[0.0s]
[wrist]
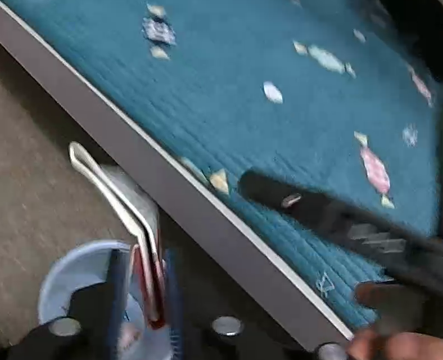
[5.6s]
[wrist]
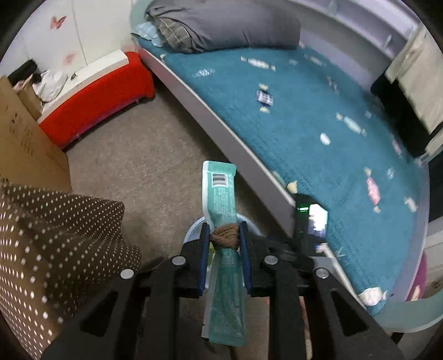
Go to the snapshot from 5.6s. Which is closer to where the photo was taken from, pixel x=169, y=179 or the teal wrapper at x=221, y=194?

teal wrapper at x=221, y=194

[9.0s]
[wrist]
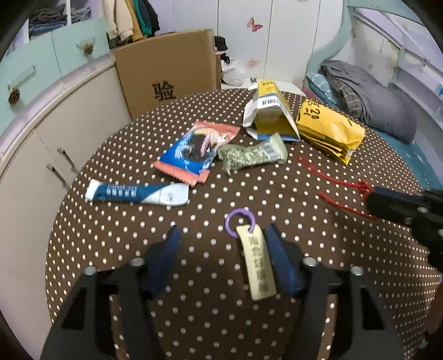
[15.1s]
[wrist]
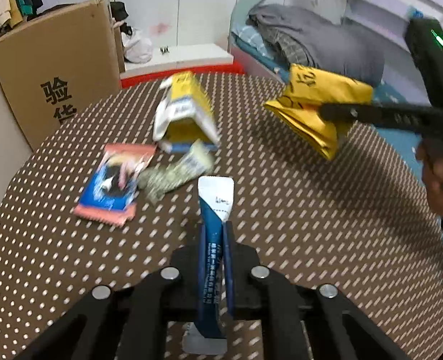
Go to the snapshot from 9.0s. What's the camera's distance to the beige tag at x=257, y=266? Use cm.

10.4

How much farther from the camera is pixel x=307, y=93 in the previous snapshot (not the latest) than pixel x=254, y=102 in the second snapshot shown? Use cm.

70.0

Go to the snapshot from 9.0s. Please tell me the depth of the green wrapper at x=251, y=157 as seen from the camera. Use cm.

16.4

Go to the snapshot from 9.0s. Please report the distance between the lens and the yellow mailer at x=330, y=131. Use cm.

16.3

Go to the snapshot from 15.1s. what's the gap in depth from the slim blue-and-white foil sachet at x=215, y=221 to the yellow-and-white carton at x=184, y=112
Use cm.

8.3

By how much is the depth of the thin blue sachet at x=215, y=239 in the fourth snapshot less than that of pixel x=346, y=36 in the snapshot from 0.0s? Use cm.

80.3

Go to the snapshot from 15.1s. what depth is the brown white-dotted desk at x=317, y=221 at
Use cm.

19.4

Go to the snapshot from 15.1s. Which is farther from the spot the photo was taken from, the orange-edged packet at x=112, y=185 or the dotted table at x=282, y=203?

dotted table

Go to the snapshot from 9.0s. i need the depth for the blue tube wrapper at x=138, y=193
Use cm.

13.4

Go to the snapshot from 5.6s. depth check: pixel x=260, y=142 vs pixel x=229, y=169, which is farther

pixel x=260, y=142

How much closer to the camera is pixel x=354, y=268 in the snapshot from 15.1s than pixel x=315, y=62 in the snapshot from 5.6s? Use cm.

61.2

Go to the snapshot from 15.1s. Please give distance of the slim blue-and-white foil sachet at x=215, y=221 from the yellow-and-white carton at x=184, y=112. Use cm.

12.2

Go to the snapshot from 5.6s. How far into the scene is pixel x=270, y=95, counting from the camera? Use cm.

53.1

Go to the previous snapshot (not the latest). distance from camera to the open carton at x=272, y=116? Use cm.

17.3

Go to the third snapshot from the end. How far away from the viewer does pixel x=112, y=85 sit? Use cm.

73.0

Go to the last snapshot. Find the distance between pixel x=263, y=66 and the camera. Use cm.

114.8

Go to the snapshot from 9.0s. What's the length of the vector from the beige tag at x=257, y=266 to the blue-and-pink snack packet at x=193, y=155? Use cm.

11.1

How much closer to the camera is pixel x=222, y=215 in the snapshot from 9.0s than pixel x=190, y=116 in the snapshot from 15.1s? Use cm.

6.5

